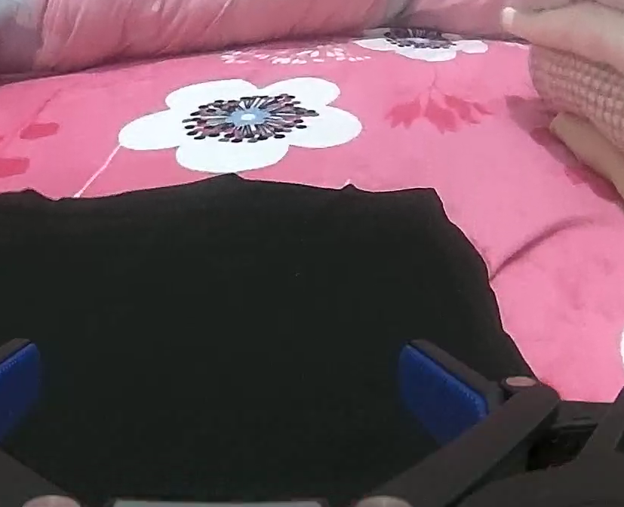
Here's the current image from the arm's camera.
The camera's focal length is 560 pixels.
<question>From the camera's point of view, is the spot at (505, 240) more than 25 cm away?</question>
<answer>yes</answer>
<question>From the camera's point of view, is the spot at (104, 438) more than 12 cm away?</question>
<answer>yes</answer>
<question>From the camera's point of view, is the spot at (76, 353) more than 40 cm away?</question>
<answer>no</answer>
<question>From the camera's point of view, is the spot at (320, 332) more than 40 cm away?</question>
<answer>no</answer>
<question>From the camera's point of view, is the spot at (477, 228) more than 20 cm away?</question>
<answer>yes</answer>
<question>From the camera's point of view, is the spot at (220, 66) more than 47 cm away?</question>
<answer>yes</answer>
